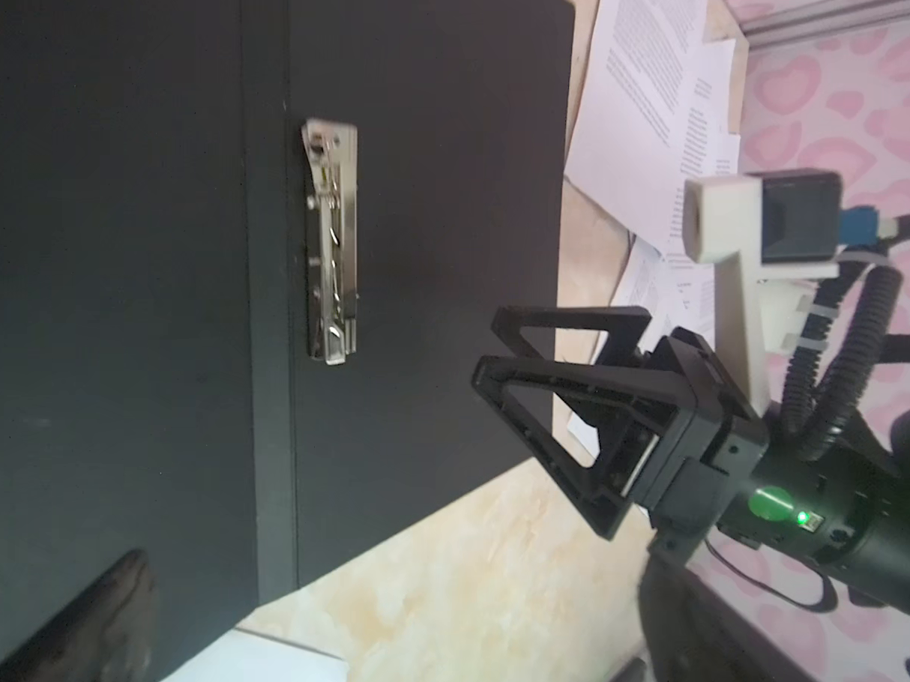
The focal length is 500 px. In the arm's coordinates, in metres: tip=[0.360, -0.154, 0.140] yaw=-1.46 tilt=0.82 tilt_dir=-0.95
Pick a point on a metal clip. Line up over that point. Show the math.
Metal clip: at (329, 141)
Going straight down, the gripper lands at: (148, 412)
Offset right in the picture: about 0.082 m
Offset up in the picture: about 0.102 m
Picture right, in the arm's axes = (cos(yaw), sin(yaw)) = (cos(-1.46), sin(-1.46)) = (0.111, -0.994)
Picture up, in the arm's axes = (-sin(yaw), cos(yaw)) = (0.994, 0.111)
Move = offset right * picture right + offset up * picture up = 0.082 * (0.111, -0.994) + 0.102 * (0.994, 0.111) = (0.110, -0.070) m
Goal = tip + move = (0.360, -0.154) + (0.110, -0.070) = (0.470, -0.224) m
Length of the move = sqrt(0.110^2 + (-0.070)^2) = 0.130 m
Lined up already (within 0.02 m)? 0.130 >= 0.02, so no
